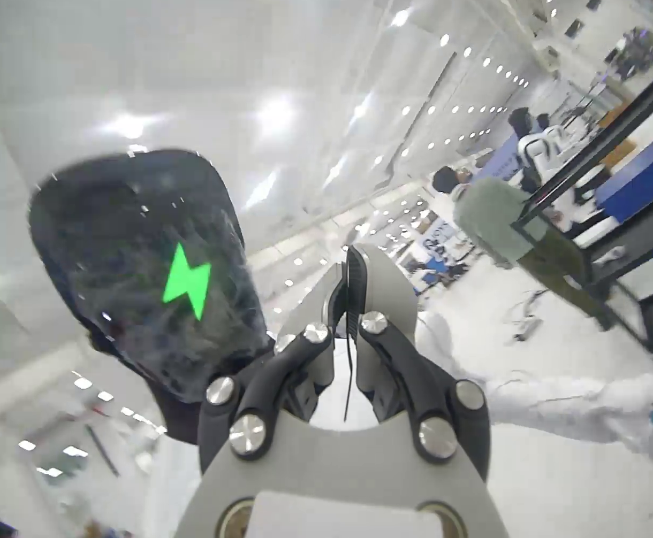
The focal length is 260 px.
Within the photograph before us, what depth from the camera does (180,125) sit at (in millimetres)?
3042

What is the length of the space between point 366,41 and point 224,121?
2.229 meters

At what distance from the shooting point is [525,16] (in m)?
3.752

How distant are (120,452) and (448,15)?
774.8cm

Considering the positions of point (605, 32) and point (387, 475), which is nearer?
point (387, 475)

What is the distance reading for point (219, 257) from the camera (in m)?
0.241

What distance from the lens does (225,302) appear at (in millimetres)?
241

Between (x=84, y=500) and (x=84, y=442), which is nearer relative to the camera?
(x=84, y=500)

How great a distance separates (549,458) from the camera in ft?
3.928

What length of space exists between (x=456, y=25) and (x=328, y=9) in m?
2.401

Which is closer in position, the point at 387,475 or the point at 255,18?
the point at 387,475

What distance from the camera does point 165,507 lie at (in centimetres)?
20.1

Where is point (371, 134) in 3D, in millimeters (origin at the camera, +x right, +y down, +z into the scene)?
(880, -2530, 4706)

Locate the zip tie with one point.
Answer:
(350,376)

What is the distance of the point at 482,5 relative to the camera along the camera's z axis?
11.897 ft

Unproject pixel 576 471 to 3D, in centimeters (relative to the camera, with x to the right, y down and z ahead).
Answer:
(114.7, 93.6, 104.7)

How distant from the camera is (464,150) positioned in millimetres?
5858

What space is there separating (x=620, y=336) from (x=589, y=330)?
0.242 metres
